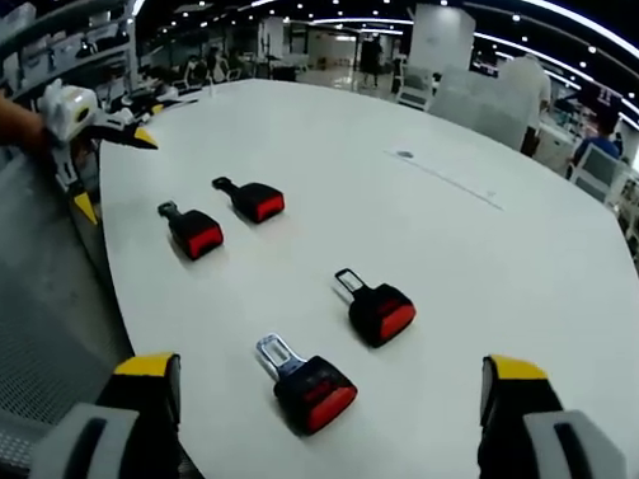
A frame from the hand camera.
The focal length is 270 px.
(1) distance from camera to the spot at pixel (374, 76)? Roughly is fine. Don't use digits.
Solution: four hundred eighty-four centimetres
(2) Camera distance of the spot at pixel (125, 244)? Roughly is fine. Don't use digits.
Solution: thirty-one centimetres
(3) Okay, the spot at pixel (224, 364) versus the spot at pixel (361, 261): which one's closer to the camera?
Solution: the spot at pixel (224, 364)
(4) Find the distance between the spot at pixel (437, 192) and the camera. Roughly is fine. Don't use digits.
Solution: forty-six centimetres
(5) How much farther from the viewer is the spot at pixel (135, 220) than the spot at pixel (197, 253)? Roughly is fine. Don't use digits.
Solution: six centimetres
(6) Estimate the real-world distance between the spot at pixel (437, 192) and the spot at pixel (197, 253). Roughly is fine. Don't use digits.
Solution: forty-one centimetres
